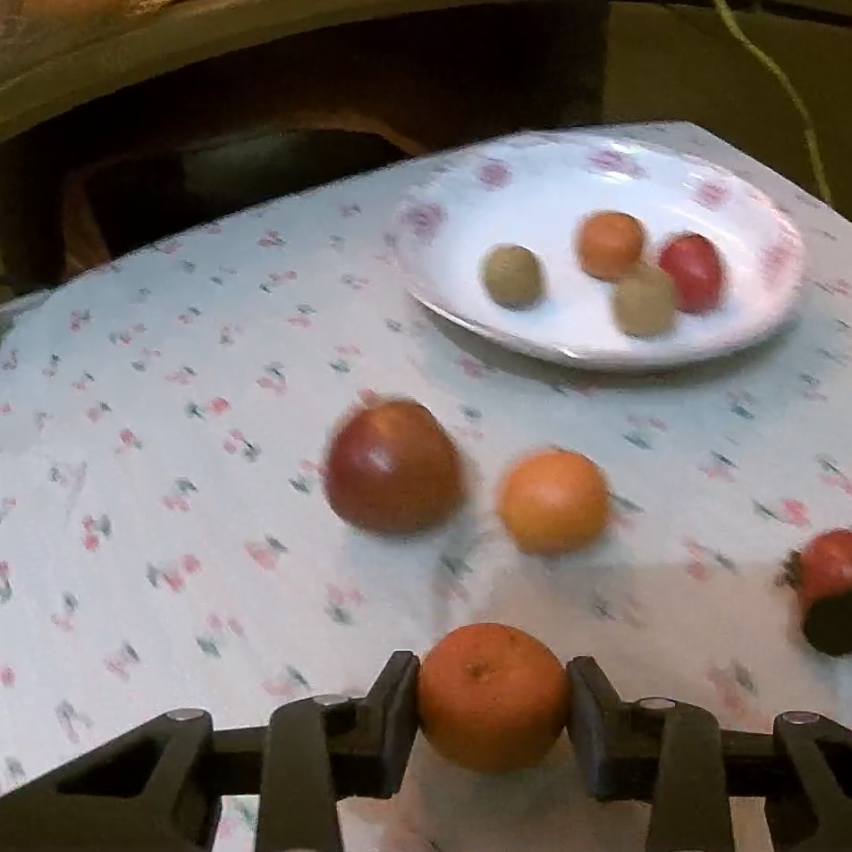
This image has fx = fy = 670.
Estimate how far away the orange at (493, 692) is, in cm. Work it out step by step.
True span ≈ 3.3 cm
Endpoints: (493, 623), (493, 772)
Span in the image = 772 - 623 = 149 px
Distance from the camera = focal length * true span / span in the image = 670 * 3.3 / 149 = 14.8 cm
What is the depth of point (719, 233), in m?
0.288
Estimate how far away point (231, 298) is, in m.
0.290
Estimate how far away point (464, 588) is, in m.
0.197
